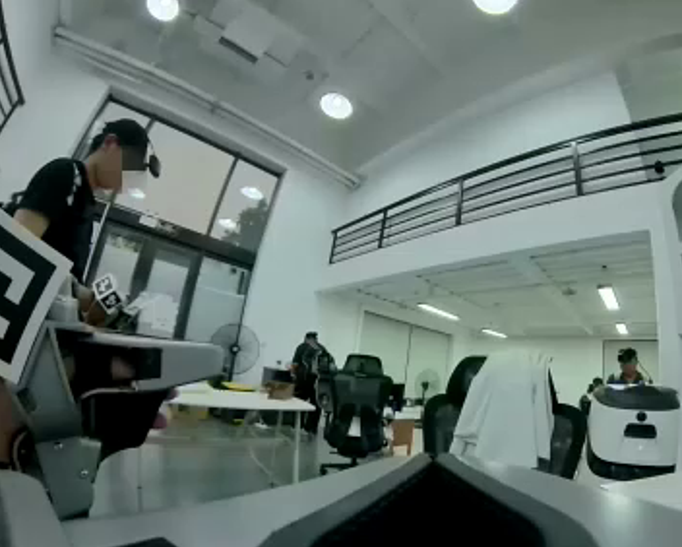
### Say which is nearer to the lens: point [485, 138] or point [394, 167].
Point [485, 138]

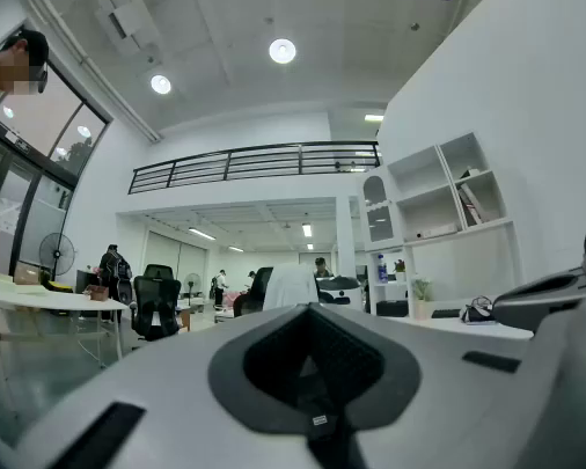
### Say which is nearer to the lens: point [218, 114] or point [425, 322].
Point [425, 322]

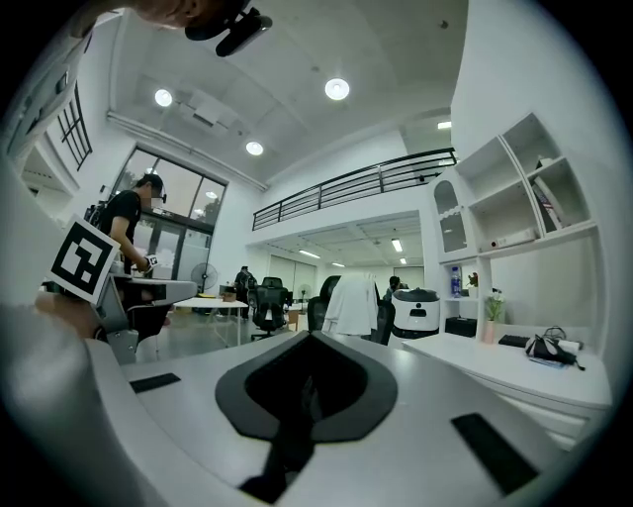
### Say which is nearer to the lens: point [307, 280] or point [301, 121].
Point [301, 121]

